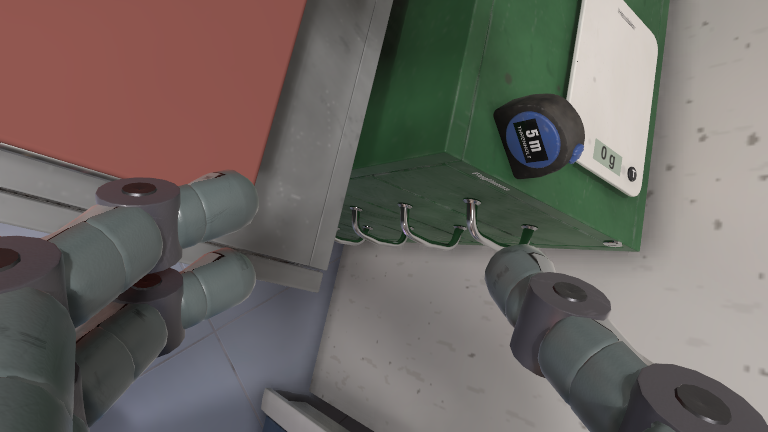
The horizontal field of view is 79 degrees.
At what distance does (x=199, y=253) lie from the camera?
336mm

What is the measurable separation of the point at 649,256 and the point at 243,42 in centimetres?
58.3

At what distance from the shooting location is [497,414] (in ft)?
2.40

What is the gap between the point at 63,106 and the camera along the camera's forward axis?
0.687ft

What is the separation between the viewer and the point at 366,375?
101.2 centimetres

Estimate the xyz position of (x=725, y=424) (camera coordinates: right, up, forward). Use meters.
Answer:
(0.054, -0.033, 0.073)

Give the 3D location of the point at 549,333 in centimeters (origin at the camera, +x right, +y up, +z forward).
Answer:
(3.5, -2.5, 9.9)

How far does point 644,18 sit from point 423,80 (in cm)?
37.4

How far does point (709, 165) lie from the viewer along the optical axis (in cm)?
59.3

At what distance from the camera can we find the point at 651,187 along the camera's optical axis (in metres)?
0.64

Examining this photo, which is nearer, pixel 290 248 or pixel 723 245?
pixel 290 248

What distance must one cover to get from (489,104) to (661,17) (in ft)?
1.32

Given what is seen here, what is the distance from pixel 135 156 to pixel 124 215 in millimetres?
158

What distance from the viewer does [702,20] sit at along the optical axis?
2.146 ft

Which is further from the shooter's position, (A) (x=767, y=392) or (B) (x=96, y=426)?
(B) (x=96, y=426)

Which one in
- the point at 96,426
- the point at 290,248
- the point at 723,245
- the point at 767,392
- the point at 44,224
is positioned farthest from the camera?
the point at 96,426

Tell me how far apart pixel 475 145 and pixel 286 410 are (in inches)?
31.89

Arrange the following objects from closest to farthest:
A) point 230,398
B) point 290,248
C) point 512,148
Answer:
point 290,248
point 512,148
point 230,398

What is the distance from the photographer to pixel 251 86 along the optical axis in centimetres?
26.2

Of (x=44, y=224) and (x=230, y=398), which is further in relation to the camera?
(x=230, y=398)

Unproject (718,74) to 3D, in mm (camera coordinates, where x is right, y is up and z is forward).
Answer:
(444, 188, 616)

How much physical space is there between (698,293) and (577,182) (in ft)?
0.71

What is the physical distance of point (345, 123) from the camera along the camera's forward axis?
1.344 ft
